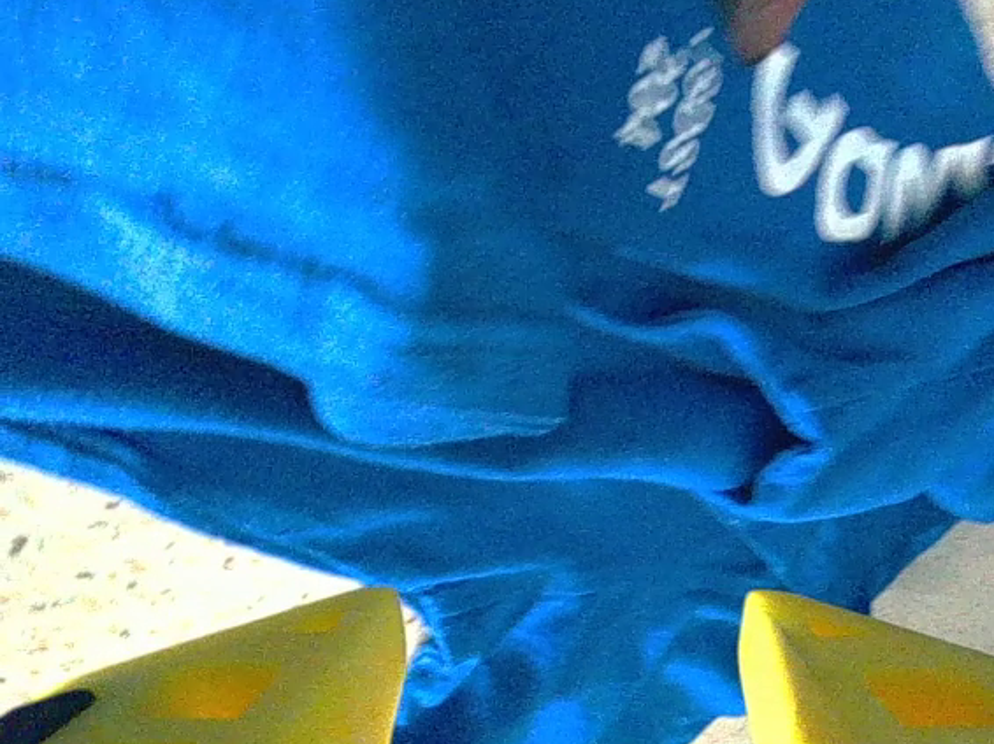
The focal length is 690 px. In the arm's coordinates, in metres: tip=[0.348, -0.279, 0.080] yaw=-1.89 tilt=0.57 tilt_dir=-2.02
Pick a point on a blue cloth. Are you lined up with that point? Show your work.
Blue cloth: pixel (431, 276)
Spot straight below the gripper: (431, 438)
Gap right in the picture: about -0.003 m
Gap up in the picture: about 0.041 m
Picture right, in the arm's axes = (cos(yaw), sin(yaw)) = (cos(-1.89), sin(-1.89)) = (-0.314, -0.949)
Picture up, in the arm's axes = (-sin(yaw), cos(yaw)) = (0.949, -0.314)
Move = gap right * picture right + gap up * picture up = -0.003 * (-0.314, -0.949) + 0.041 * (0.949, -0.314) = (0.040, -0.010) m
Goal = tip + move = (0.348, -0.279) + (0.040, -0.010) = (0.388, -0.289) m
Length of the move = sqrt(0.040^2 + (-0.010)^2) = 0.041 m
Lined up (within 0.02 m)? 0.041 >= 0.02, so no
